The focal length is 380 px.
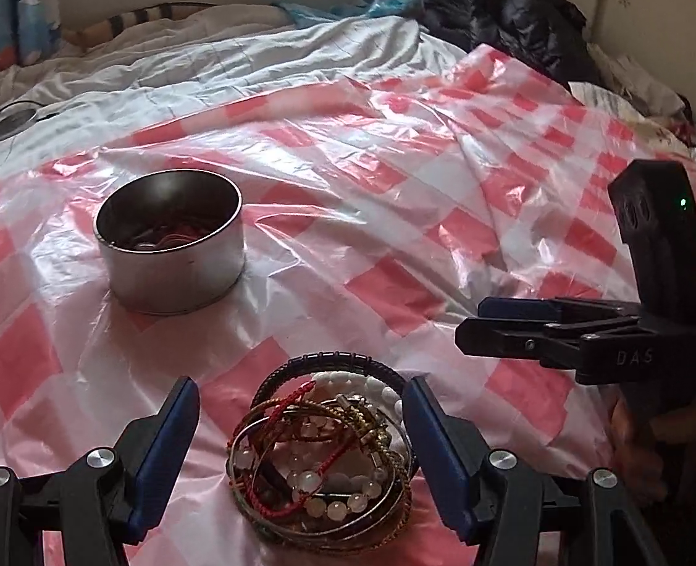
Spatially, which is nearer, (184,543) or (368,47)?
(184,543)

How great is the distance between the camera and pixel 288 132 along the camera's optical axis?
40.4 centimetres

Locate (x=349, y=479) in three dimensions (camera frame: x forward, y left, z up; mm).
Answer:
(140, -3, -79)

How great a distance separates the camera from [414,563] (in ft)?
0.42

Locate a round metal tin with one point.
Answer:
(171, 243)

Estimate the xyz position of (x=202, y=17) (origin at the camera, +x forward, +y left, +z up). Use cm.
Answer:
(77.2, 35.5, 70.6)

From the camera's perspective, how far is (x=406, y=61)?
0.81 m

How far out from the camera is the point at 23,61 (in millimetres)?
487

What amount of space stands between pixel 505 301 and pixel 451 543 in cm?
15.7

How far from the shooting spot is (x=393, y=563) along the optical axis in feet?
0.42

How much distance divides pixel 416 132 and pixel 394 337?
0.31m

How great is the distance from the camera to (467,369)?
206mm

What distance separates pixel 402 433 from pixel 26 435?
192mm

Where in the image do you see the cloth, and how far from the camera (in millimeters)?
(363, 181), 344 millimeters

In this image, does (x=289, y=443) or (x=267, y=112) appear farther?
(x=267, y=112)

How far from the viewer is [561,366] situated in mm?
147

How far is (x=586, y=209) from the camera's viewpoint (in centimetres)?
37.6

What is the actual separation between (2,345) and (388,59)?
0.91 metres

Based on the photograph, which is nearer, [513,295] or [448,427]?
[448,427]
